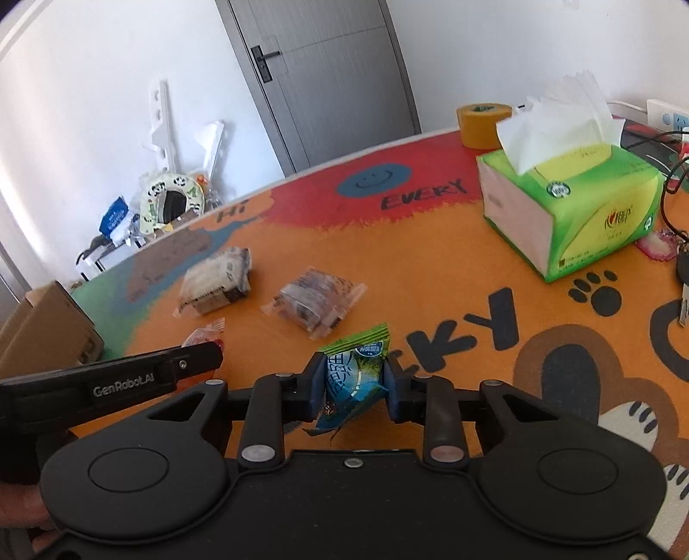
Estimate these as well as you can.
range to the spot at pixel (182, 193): 147.4 cm
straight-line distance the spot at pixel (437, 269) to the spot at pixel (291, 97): 173.9 cm
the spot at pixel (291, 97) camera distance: 156.9 cm
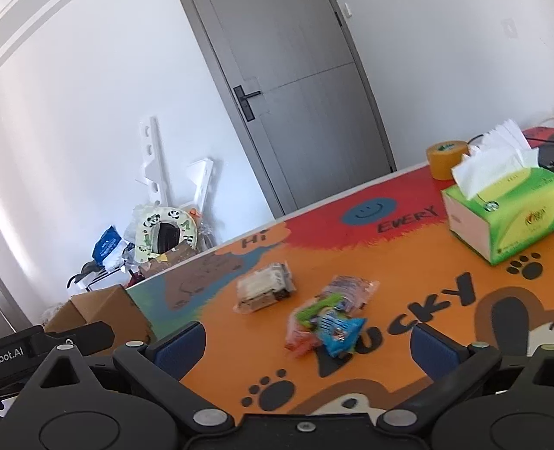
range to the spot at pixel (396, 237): 41.6 cm
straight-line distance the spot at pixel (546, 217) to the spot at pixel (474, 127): 87.7 cm
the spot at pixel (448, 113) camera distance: 109.3 cm
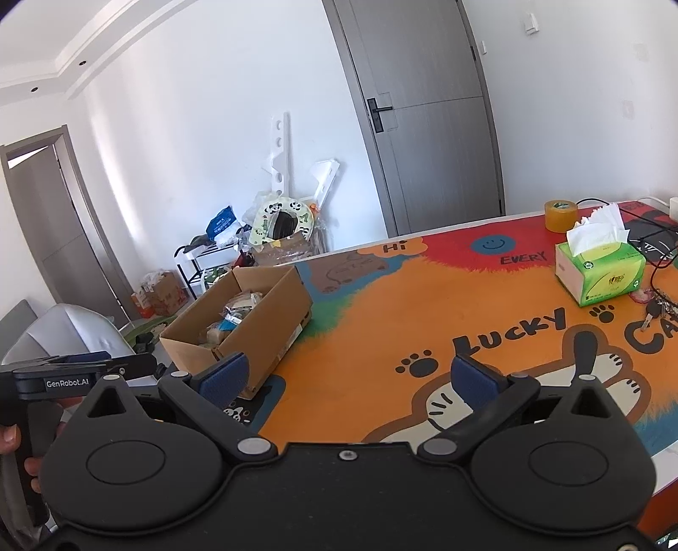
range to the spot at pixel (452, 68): 162.1 cm
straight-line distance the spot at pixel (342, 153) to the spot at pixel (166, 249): 172.1 cm
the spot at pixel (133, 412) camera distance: 6.0 cm
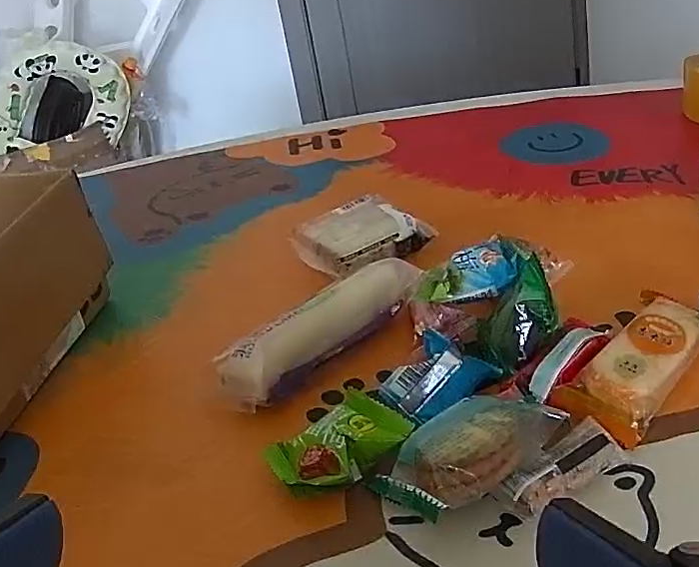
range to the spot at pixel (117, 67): 174.5 cm
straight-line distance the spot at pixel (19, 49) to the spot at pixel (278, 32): 72.7 cm
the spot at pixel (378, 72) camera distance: 212.1 cm
